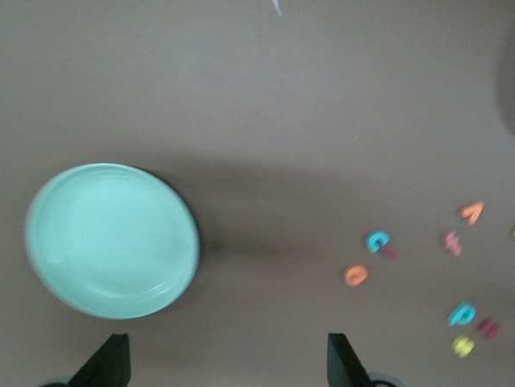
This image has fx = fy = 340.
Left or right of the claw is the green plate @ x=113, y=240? Left
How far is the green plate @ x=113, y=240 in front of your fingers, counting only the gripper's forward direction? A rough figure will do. 0.25 meters
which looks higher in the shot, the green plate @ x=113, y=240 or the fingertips The green plate @ x=113, y=240
